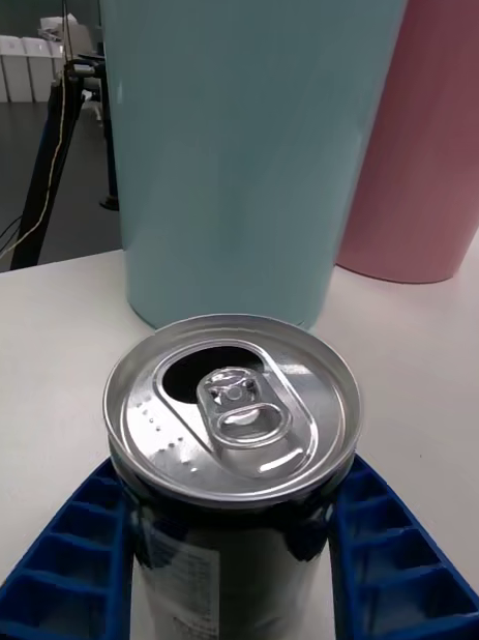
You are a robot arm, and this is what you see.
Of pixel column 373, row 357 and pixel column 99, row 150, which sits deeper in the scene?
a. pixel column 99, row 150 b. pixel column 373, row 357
a

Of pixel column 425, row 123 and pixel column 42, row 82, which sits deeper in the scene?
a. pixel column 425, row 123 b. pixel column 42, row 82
b

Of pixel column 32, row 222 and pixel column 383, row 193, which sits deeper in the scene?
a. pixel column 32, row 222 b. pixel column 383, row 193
a

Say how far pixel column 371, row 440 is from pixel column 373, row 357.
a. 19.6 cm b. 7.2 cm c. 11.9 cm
b

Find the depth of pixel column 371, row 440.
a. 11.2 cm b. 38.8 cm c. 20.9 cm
c

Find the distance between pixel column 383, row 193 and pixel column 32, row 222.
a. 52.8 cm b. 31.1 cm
a

